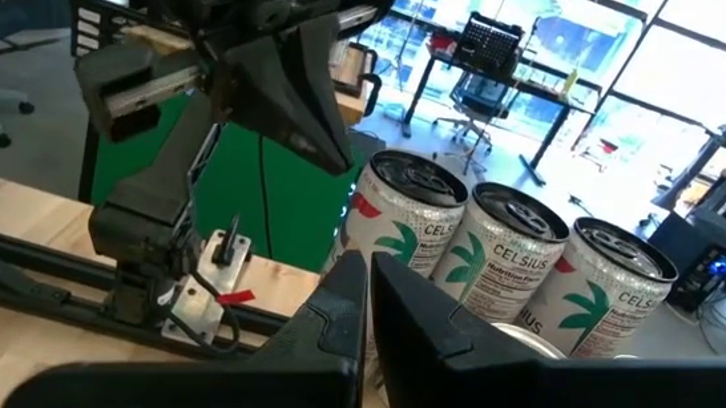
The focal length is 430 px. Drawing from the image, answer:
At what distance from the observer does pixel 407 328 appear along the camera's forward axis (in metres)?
0.07

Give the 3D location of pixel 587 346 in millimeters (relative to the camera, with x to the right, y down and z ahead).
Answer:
(118, 75, 235)

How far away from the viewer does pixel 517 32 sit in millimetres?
3445

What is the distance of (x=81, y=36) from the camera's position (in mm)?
1343

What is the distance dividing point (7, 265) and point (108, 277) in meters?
0.09

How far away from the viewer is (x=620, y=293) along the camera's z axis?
0.723 ft

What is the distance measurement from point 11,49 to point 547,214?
11.771 ft

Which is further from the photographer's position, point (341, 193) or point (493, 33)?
point (493, 33)

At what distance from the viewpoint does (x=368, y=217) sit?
21.5 cm

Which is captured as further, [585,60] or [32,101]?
[585,60]

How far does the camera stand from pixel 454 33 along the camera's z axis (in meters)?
3.62

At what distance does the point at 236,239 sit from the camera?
57.4 centimetres

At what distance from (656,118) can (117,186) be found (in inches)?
177.64

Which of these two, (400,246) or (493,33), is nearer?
(400,246)

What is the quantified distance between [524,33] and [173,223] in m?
3.66

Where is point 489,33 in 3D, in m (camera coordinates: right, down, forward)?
(1.001, -1.350, 3.463)

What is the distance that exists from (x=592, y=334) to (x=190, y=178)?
336mm

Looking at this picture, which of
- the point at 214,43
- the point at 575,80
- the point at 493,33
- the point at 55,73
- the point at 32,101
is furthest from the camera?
the point at 575,80

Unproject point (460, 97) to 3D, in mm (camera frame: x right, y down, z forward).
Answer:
(851, -936, 3843)

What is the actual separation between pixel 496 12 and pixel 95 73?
13.484 feet

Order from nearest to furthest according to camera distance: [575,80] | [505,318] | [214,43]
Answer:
1. [214,43]
2. [505,318]
3. [575,80]

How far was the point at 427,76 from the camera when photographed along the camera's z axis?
149.87 inches

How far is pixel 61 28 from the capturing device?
10.315ft
